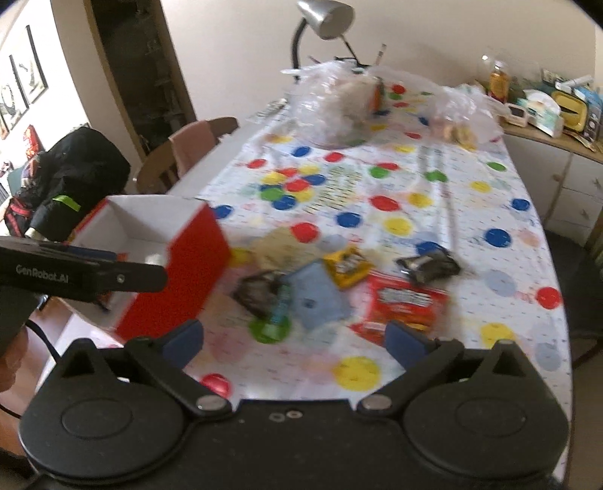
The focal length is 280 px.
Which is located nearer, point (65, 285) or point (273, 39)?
point (65, 285)

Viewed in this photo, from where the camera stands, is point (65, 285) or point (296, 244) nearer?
point (65, 285)

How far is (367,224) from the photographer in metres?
0.418

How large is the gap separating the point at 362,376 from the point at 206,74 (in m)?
1.310

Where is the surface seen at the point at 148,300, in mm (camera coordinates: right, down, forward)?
(-160, 49, 274)

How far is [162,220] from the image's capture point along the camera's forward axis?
42.8 cm

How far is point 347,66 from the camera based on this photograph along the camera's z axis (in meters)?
0.512

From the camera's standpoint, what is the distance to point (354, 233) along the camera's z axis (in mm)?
409

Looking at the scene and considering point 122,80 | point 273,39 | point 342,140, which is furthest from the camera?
point 122,80

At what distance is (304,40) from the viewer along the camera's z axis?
825mm

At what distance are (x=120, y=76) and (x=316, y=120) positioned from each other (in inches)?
109.26

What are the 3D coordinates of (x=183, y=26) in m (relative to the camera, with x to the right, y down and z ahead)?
(-0.497, -1.019, 0.861)

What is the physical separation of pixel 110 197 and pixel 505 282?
665 mm

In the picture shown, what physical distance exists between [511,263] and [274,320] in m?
0.344

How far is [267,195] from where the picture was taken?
52.0 cm

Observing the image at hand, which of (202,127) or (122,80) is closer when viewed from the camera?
(202,127)

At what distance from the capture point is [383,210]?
434mm

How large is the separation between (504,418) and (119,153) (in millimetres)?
2304

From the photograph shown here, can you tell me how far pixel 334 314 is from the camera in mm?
321

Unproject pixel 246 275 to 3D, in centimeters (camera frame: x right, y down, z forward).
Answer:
(-6.9, 2.8, 39.2)

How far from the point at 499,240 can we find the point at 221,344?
16.78 inches

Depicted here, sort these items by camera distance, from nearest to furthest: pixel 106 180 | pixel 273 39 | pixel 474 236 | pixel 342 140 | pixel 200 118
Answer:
pixel 474 236 < pixel 342 140 < pixel 273 39 < pixel 200 118 < pixel 106 180

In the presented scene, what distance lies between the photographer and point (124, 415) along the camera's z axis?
45mm
